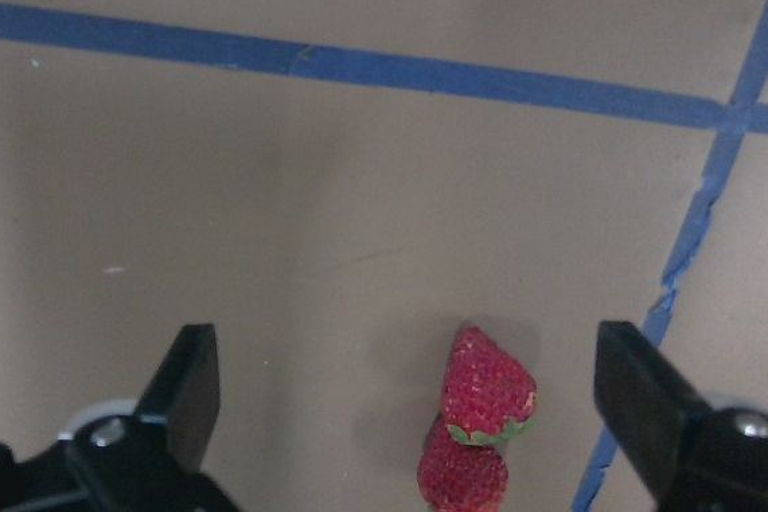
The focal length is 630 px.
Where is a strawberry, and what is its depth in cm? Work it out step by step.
Position in the image: (490, 391)
Edge pixels: (484, 444), (493, 342)
Size in pixels = √((493 - 484)² + (444 - 342)²) = 102 px
True size ≈ 3.2 cm
Distance from the camera = focal length × true size / size in pixels = 630 × 3.2 / 102 = 19.8 cm
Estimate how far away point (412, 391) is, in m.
0.230
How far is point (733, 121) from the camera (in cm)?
20.2
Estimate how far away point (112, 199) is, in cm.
18.9
